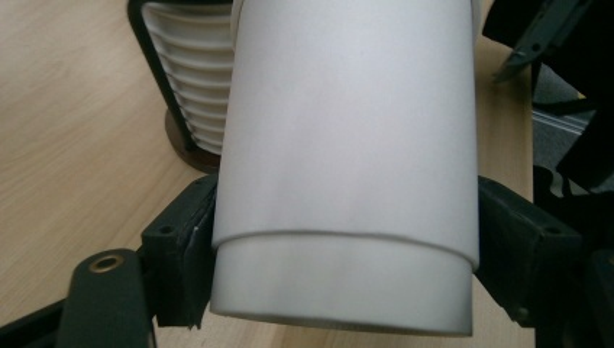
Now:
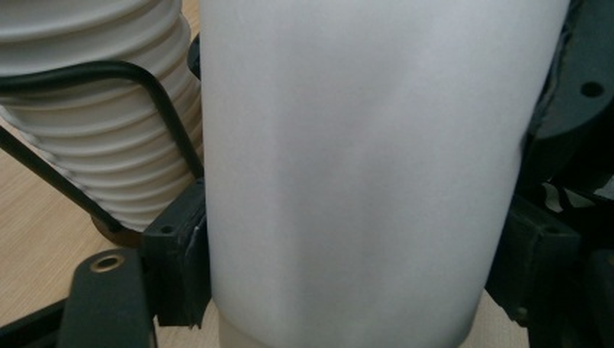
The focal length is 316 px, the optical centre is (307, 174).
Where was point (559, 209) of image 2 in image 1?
[561, 195]
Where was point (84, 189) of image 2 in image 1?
[182, 103]
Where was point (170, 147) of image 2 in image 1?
hidden
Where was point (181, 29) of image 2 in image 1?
out of view
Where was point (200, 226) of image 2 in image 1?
on the gripper
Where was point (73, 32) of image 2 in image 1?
out of view
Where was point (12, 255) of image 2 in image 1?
[96, 160]
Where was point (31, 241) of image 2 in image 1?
[110, 151]
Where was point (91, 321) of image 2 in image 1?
on the gripper
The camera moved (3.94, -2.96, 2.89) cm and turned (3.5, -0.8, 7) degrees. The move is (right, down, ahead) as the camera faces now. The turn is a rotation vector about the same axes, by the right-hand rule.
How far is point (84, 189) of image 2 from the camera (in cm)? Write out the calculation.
Same point in image 1: (182, 103)
Lens distortion: small
Without the rotation = (182, 103) rotated by (-3.5, 0.8, -7) degrees = (182, 138)
Parallax in x = 182 - 84 = 98 px
Pixels from centre = 182 - 307 = -125 px
Depth = (focal length · move right - pixels from centre · move ahead) / parallax = (316 · 3.94 - (-125) · 2.89) / 98 = (1245.04 - (-361.25)) / 98 = 1606.29 / 98 = 16.4 cm
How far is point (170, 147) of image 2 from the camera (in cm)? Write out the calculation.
Same point in image 1: hidden, so can't triangulate
Estimated depth ≈ 15.2 cm
